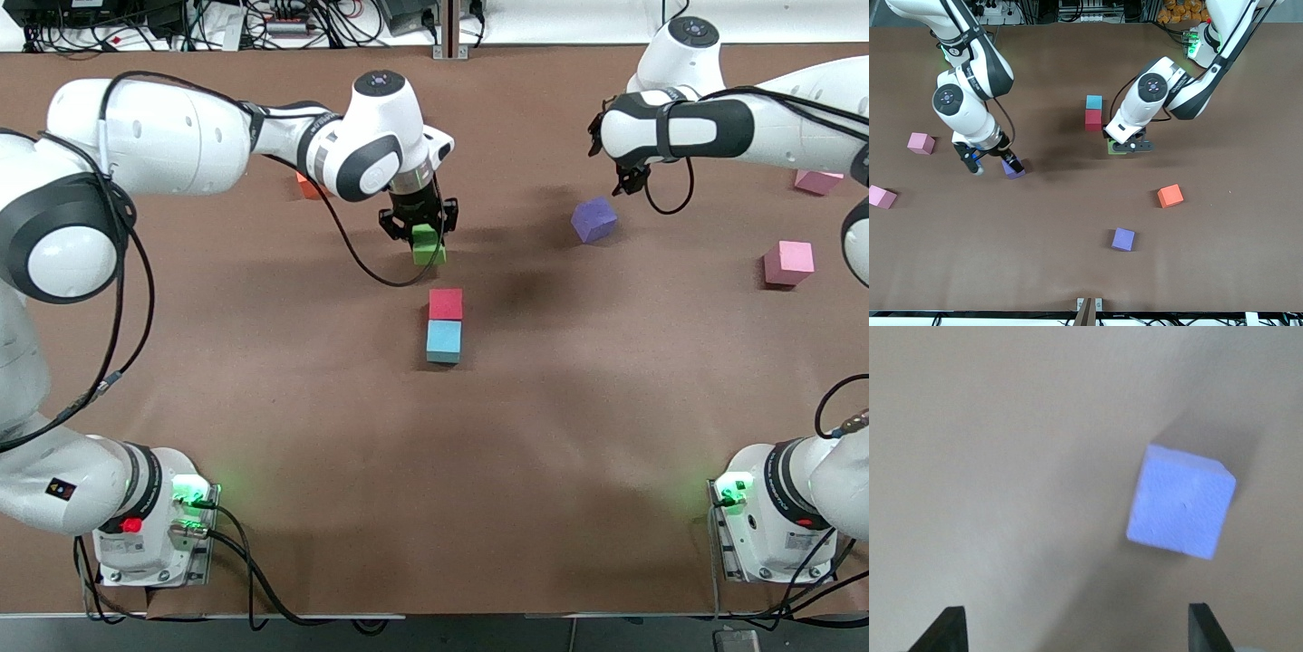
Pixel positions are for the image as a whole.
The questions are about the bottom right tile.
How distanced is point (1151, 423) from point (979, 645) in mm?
261

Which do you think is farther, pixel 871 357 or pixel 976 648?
pixel 976 648

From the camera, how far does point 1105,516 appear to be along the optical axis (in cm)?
31.3

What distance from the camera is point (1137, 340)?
0.27 metres

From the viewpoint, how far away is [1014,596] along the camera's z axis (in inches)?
13.60

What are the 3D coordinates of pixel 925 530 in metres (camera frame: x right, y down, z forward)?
(-0.142, 0.037, 0.343)

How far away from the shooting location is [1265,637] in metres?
0.32

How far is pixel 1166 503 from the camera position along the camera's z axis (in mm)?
244

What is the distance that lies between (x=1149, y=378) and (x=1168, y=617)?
0.20 m

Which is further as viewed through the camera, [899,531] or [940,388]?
[899,531]

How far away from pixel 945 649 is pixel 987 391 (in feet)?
0.71

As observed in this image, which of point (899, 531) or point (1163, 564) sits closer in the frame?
point (1163, 564)

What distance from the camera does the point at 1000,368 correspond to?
0.30 metres

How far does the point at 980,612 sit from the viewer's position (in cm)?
35.5

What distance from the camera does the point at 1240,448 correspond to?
0.28 meters

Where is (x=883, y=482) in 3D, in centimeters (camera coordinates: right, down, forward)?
(-17.7, -0.5, 33.7)

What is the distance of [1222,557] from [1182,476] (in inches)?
4.14
